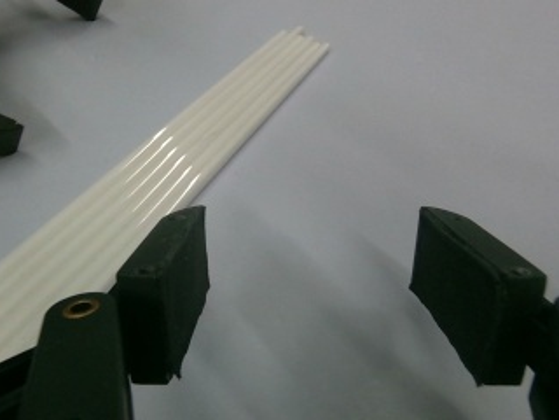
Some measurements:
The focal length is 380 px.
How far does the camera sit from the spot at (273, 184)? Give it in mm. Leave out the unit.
138
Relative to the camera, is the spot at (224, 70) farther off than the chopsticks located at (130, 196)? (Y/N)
Y
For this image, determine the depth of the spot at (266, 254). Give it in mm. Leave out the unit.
124
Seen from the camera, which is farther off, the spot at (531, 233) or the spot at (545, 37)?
spot at (545, 37)
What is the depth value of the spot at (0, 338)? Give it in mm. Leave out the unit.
115
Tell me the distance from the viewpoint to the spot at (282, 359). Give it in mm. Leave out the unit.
107
